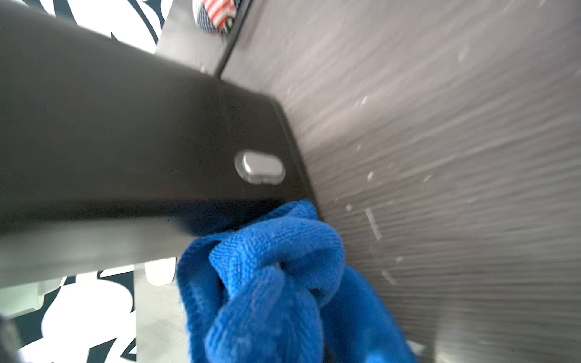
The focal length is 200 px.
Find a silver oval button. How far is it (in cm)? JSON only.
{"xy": [259, 167], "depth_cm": 11.8}
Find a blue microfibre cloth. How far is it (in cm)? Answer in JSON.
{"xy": [273, 296], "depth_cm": 5.5}
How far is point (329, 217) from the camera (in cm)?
13.5
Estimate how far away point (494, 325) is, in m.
0.080
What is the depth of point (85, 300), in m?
0.578
